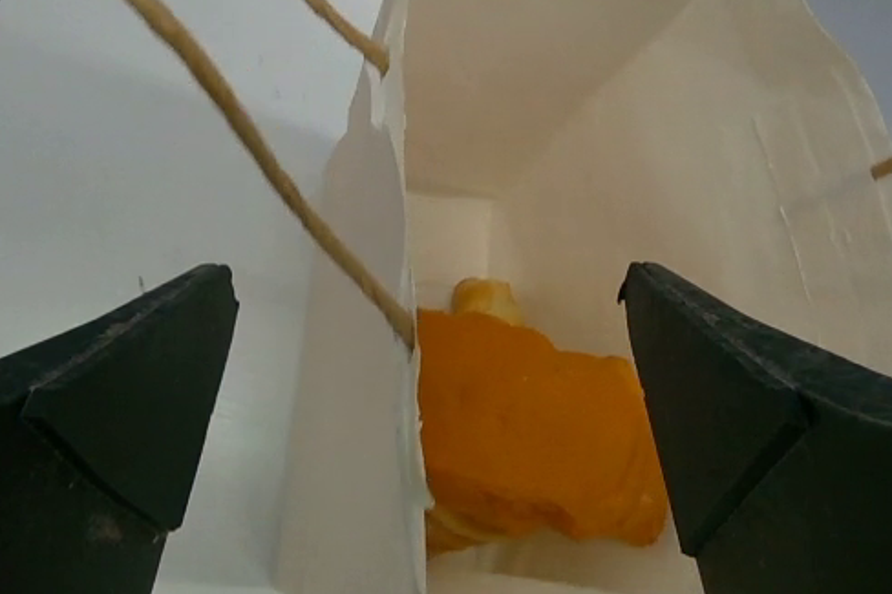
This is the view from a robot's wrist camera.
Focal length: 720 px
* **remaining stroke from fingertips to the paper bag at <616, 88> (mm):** 177
